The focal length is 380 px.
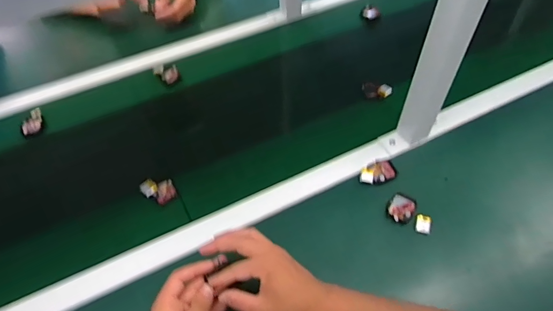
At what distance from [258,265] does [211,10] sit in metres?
0.751

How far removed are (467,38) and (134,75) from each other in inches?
23.50

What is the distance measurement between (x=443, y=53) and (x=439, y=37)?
0.024 metres

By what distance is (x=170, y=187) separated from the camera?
59.7cm

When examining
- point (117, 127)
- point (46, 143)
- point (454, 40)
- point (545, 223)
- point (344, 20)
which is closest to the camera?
point (454, 40)

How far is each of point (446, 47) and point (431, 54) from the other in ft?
0.076

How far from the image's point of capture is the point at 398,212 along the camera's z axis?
55.4 centimetres

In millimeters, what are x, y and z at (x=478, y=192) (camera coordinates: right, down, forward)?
(311, 56, 581)

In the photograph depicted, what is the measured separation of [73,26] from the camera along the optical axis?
0.909 metres

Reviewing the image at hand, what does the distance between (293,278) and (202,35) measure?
0.663m

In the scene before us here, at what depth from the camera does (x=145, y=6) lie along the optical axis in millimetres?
831

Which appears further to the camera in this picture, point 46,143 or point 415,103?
point 46,143

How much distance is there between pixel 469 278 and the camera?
51.2cm

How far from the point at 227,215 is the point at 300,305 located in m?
0.295

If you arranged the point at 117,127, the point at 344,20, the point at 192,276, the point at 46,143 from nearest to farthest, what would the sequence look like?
the point at 192,276 → the point at 46,143 → the point at 117,127 → the point at 344,20

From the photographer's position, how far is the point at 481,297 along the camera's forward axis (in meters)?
0.522

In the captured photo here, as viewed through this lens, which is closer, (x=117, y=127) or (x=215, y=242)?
(x=215, y=242)

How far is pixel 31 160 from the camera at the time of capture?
0.694 metres

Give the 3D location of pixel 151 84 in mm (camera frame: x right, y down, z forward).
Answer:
(-249, -142, 755)

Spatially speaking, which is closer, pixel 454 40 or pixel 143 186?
pixel 454 40

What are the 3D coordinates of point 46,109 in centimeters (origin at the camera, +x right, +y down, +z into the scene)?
(-43.1, -8.7, 70.9)

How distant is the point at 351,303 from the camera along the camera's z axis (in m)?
0.422

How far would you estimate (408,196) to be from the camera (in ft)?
1.871
